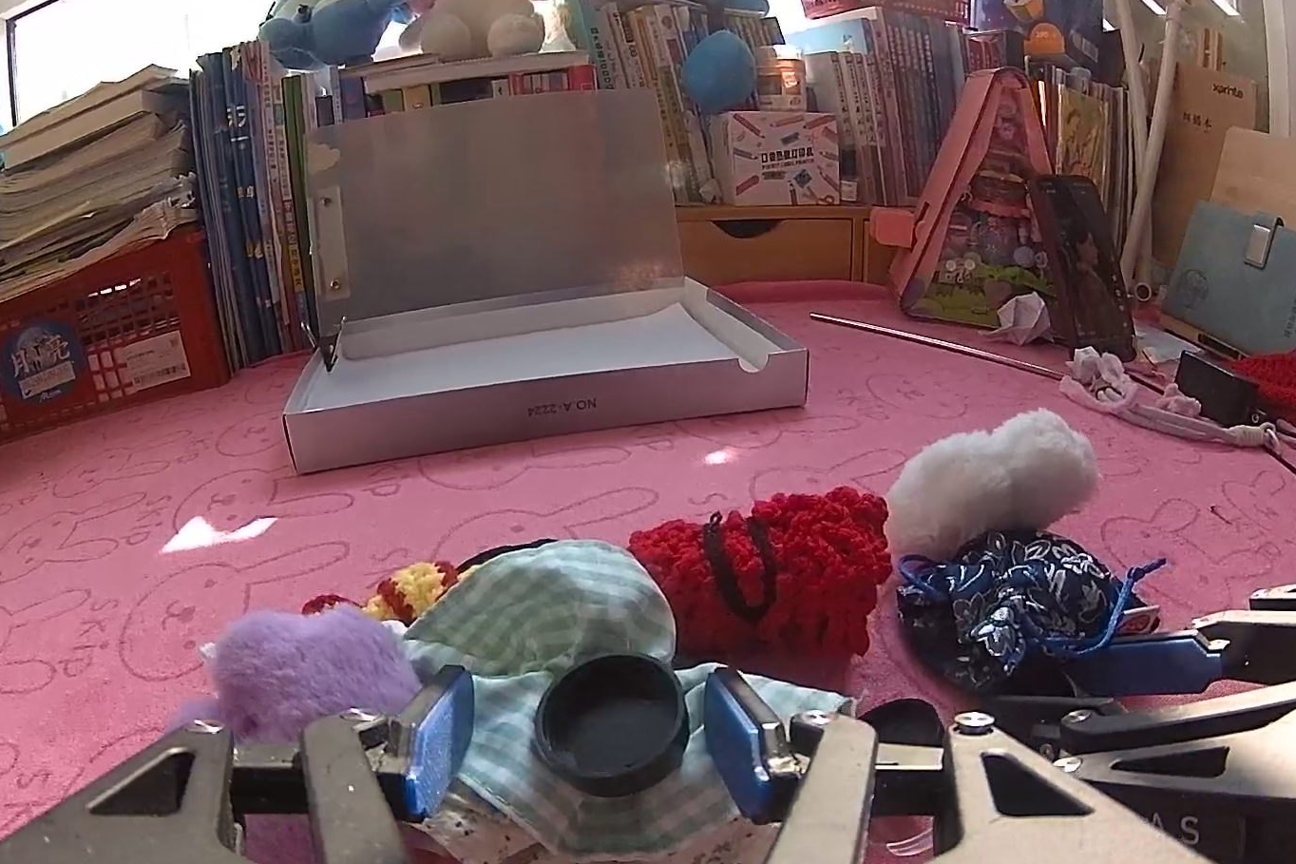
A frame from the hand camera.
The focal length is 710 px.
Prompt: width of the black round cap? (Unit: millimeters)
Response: Roughly 32 millimeters

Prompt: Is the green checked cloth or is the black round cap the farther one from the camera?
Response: The green checked cloth

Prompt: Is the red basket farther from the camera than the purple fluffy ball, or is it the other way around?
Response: The red basket

